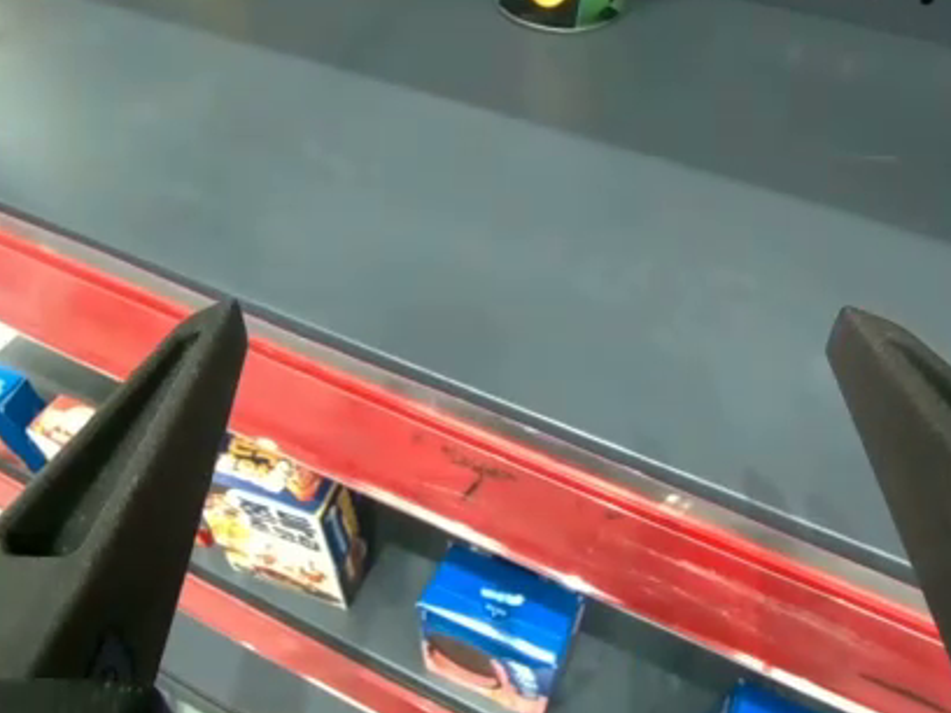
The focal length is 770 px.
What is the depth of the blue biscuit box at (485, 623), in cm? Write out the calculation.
True size ≈ 9.2 cm
Edges: (423, 594), (564, 661)
Size in the image = √((564 − 423)² + (661 − 594)²) = 156 px
Depth = focal length × true size / size in the image = 770 × 9.2 / 156 = 45.4 cm
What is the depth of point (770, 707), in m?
0.41
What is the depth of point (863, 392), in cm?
11.4
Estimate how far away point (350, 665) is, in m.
0.56
